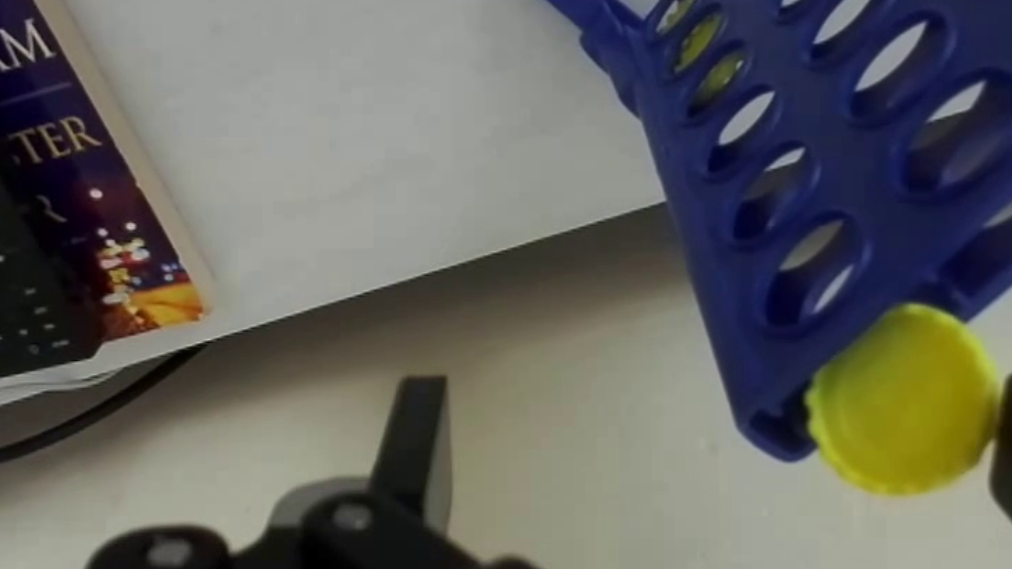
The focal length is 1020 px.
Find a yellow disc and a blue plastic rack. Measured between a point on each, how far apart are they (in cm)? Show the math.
Yellow disc: at (903, 395), depth ~ 16.5 cm
Blue plastic rack: at (910, 77), depth ~ 19.6 cm
Difference across the image ~ 5.9 cm
Depth difference = 19.6 - 16.5 = 3.1 cm
Straight-line distance = sqrt(difference across the image**2 + depth difference**2) = sqrt(5.9**2 + 3.1**2) = 6.7 cm
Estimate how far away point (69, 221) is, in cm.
39.2
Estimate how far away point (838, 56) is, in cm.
22.1
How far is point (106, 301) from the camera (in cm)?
41.2
